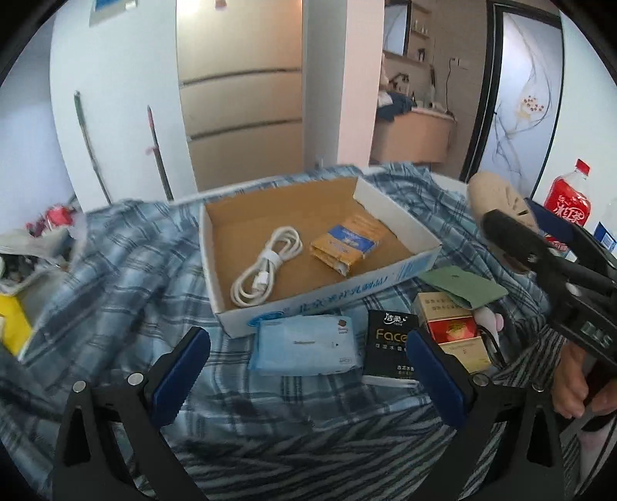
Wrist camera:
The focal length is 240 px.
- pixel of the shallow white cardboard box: (x=386, y=204)
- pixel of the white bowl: no white bowl in this image
